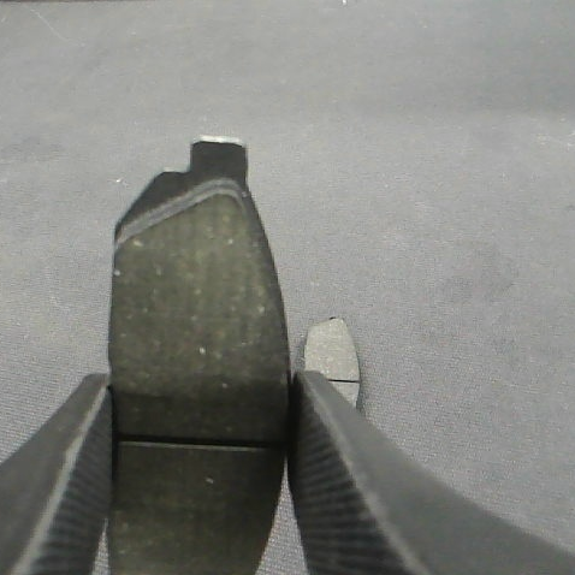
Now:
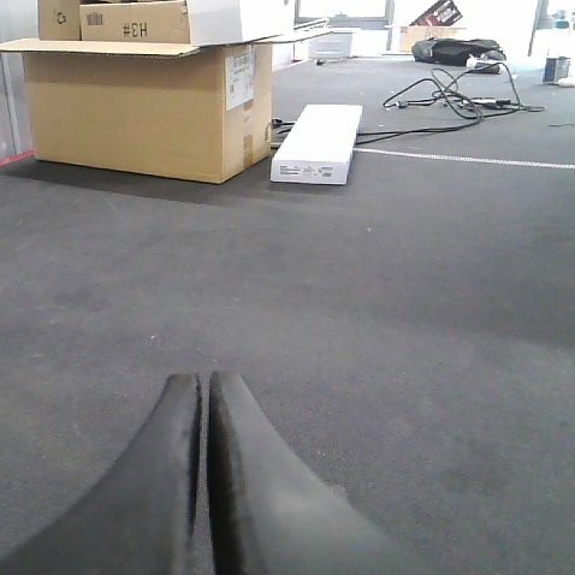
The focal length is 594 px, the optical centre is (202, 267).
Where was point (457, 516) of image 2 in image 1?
[462, 329]
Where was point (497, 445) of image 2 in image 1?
[500, 243]
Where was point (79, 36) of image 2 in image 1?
out of view
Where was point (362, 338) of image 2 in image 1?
[347, 142]
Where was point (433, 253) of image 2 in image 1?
[419, 19]
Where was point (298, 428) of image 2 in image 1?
[288, 260]
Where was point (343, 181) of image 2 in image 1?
out of view
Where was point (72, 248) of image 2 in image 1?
[9, 84]
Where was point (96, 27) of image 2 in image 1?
out of view
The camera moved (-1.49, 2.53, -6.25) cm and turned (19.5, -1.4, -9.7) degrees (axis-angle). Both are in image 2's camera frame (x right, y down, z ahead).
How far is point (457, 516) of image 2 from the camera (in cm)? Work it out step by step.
In image 1: (462, 329)
Lens distortion: small
Corrected for the turn = (462, 329) rotated by (-19.5, 1.4, 9.7) degrees = (477, 604)
Disparity in y = 604 - 516 = 88 px
Pixels from centre = 604 - 267 = 337 px
Depth = (focal length * move down - pixels from centre * move ahead) / disparity = (594 * 2.53 - 337 * (-6.25)) / 88 = (1502.82 - (-2106.25)) / 88 = 3609.07 / 88 = 41.0 cm
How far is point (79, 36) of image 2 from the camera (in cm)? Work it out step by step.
In image 1: out of view, so can't triangulate
Depth by eye ~ 117.3 cm
